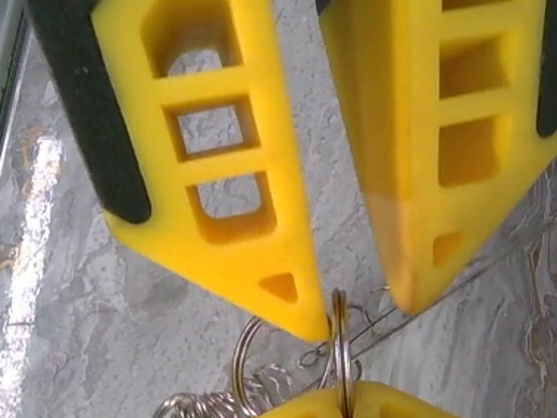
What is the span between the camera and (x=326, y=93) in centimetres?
29.9

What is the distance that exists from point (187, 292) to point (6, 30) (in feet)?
0.520

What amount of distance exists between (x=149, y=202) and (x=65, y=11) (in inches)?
0.95

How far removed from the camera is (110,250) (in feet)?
0.870

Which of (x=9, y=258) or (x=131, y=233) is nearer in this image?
(x=131, y=233)

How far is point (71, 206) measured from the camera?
0.884 feet

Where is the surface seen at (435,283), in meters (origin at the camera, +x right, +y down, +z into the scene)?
(0.025, 0.012, 0.089)

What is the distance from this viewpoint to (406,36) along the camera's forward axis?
72 mm

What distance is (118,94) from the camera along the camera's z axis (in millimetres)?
69

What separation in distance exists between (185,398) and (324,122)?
146 millimetres

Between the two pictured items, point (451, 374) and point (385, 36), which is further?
point (451, 374)

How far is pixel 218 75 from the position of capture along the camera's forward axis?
0.070 metres

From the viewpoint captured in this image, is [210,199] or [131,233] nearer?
[131,233]

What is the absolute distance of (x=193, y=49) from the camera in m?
0.088

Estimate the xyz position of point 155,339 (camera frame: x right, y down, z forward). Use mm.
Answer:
(-53, 56, 256)

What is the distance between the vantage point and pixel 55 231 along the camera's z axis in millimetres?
266

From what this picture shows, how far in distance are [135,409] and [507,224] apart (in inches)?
7.74
